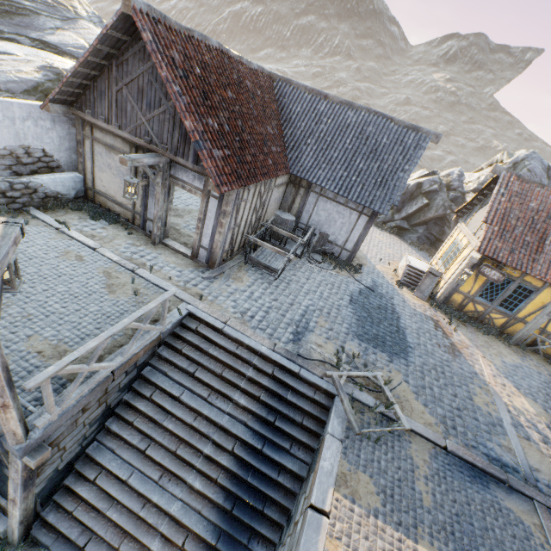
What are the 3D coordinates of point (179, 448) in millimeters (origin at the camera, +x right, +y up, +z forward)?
(-2165, -3894, 6215)

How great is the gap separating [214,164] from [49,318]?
510 centimetres

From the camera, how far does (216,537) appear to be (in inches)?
221

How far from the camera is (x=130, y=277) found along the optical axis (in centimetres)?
775

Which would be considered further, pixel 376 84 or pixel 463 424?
pixel 376 84

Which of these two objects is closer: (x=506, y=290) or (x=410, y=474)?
(x=410, y=474)

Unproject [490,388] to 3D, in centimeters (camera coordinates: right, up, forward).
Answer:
(690, -364, 885)

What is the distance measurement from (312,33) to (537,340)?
9491 centimetres

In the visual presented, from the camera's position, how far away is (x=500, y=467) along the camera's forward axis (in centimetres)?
655

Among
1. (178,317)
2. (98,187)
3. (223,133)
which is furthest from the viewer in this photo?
(98,187)

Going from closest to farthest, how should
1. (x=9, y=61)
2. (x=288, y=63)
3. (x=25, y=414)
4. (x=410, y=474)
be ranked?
(x=25, y=414) < (x=410, y=474) < (x=9, y=61) < (x=288, y=63)

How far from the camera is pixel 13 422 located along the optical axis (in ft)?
12.5

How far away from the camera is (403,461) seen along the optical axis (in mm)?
5902

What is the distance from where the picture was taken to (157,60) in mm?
6125

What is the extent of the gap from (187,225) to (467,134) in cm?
7922

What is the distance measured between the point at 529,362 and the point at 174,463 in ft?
43.6

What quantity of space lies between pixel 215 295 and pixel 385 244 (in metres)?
12.8

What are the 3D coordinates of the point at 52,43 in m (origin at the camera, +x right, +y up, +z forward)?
(-12.16, 12.68, 15.05)

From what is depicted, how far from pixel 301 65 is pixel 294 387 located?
84.6 m

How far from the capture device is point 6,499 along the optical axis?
5.21 meters

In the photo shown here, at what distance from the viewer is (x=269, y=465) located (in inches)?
243

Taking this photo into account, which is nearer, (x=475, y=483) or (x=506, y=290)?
(x=475, y=483)

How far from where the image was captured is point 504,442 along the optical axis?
7.19 metres
